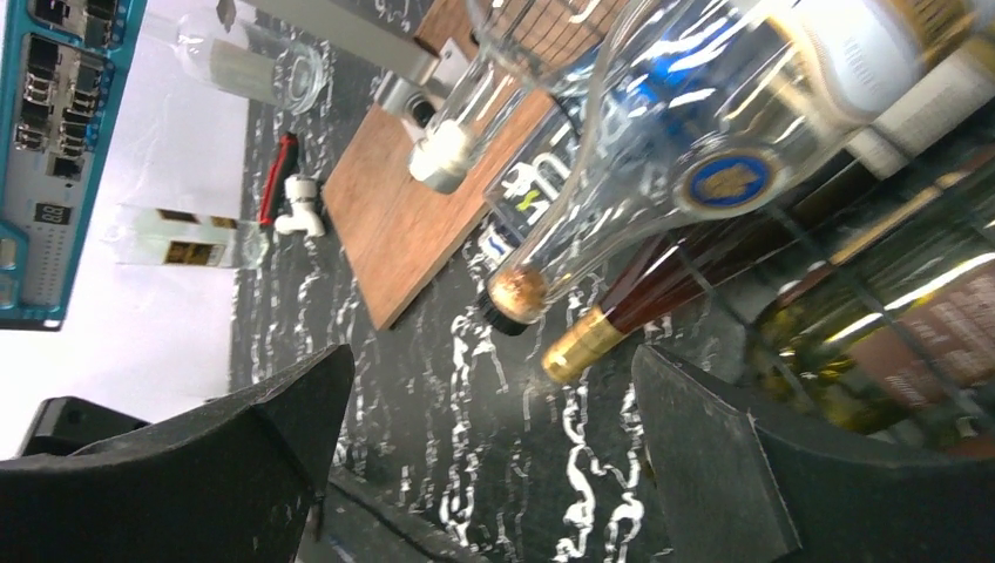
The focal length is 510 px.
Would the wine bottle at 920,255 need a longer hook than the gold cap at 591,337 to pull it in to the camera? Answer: no
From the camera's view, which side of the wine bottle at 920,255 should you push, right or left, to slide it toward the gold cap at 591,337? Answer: right
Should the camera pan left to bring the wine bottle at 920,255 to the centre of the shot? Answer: no
